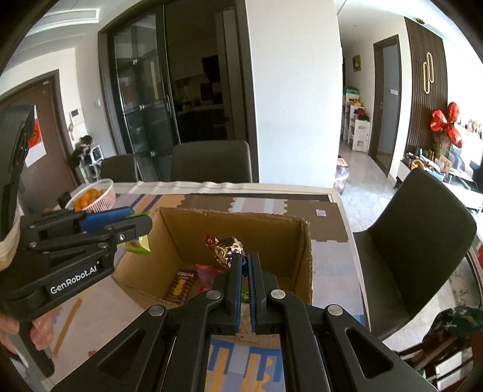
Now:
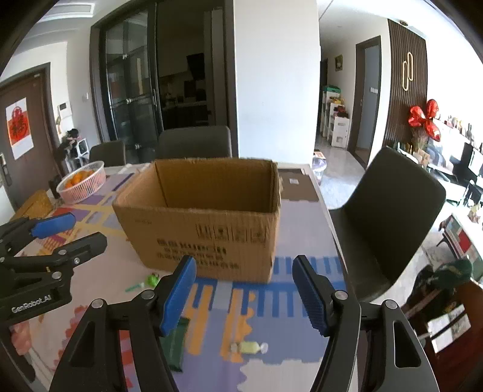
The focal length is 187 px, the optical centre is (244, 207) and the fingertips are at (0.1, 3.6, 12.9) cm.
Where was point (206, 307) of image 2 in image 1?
[221, 370]
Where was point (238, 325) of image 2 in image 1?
[253, 389]
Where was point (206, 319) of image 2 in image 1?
[222, 382]
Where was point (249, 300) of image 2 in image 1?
[266, 365]
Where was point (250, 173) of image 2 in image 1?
[275, 231]
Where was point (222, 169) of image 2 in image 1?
[241, 224]
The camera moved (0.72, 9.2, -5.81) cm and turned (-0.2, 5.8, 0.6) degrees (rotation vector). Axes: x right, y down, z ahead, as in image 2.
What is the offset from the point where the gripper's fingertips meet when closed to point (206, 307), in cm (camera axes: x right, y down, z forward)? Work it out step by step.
In image 1: (221, 370)
Lens distortion: too large to triangulate
Depth by eye ≈ 25.3 cm
Right of the camera ≈ -5.8 cm
Down from the camera ≈ 15.4 cm
Offset = (right, down, depth) - fingertips = (-5.8, 15.4, 25.3) - (0.1, 3.6, 12.9) = (-5.9, 11.8, 12.4) cm
Would the fingertips close on that exact spot? no
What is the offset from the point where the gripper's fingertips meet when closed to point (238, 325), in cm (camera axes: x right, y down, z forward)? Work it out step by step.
In image 1: (253, 389)
Lens distortion: too large to triangulate
Depth by eye ≈ 22.9 cm
Right of the camera ≈ -0.9 cm
Down from the camera ≈ 16.9 cm
Offset = (right, down, depth) - fingertips = (-0.9, 16.9, 22.9) - (0.1, 3.6, 12.9) = (-1.0, 13.3, 10.0) cm
Would the fingertips close on that exact spot? no
